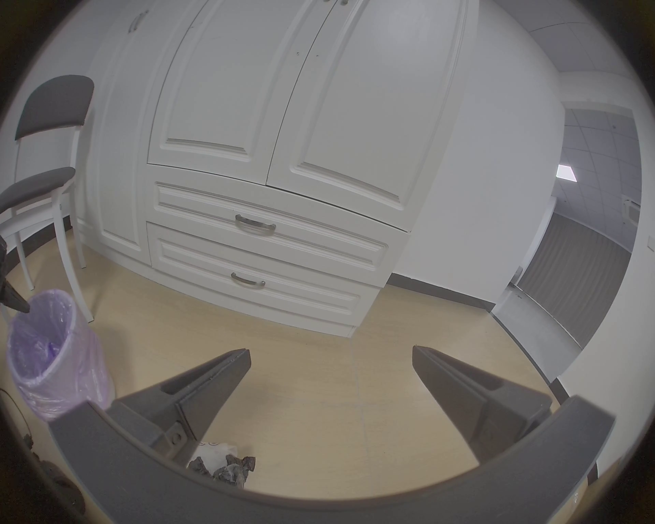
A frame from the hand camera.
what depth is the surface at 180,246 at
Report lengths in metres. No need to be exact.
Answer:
Depth: 0.46 m.
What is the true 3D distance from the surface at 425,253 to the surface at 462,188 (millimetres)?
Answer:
Straight line: 486 mm.
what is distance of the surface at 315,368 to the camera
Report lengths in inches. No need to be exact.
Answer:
20 in.
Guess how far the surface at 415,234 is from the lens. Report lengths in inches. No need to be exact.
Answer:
The surface at 415,234 sits about 41 in away.
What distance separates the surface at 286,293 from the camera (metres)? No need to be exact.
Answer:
Its depth is about 0.54 m.
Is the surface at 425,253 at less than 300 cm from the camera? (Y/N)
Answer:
Y
